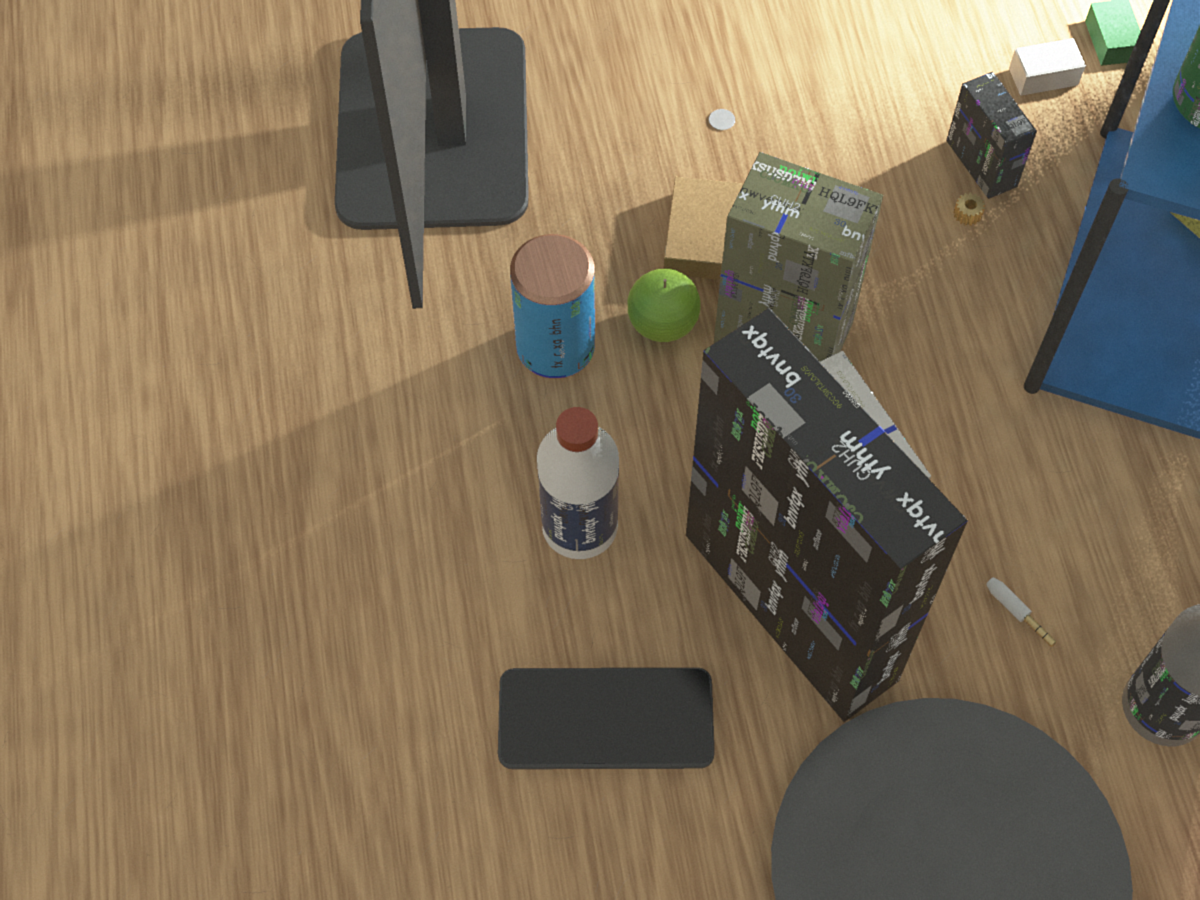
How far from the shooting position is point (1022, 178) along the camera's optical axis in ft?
5.040

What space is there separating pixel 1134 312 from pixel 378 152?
669 millimetres

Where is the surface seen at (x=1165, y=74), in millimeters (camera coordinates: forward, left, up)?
(1238, -404, 269)

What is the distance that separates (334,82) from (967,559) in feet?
2.354

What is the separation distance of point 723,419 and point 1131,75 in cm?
57.4

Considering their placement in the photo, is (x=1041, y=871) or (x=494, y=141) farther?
(x=494, y=141)

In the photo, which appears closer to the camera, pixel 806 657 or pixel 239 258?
pixel 806 657

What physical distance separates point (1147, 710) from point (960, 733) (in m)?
0.135

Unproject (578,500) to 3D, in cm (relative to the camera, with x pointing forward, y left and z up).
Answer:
(127.2, 1.6, -3.7)

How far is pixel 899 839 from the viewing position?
4.120 ft

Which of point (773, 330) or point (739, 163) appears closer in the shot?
point (773, 330)

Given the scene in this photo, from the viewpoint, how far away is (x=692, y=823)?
126.6 cm

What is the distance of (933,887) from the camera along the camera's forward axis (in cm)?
124.0

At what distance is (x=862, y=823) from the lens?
126.1 centimetres

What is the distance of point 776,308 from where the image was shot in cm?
137.1

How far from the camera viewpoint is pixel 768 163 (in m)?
1.317

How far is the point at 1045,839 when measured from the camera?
4.117 feet
